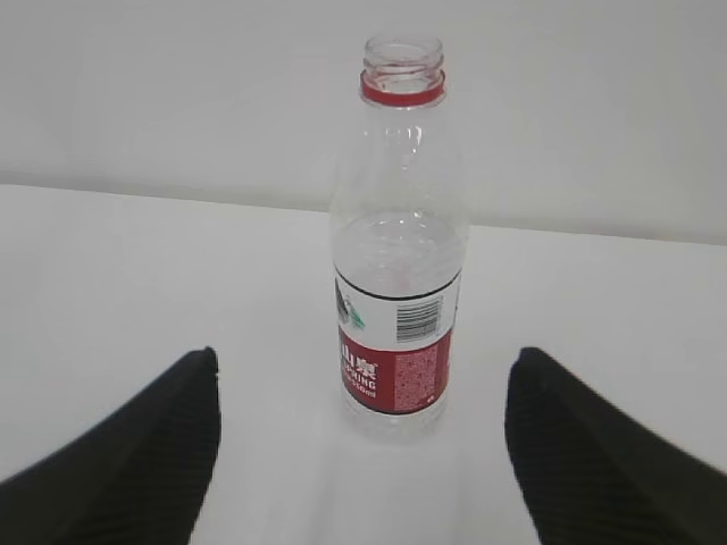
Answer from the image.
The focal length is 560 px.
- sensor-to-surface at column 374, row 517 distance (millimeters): 298
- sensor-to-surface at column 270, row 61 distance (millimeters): 437
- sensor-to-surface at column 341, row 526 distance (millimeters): 295
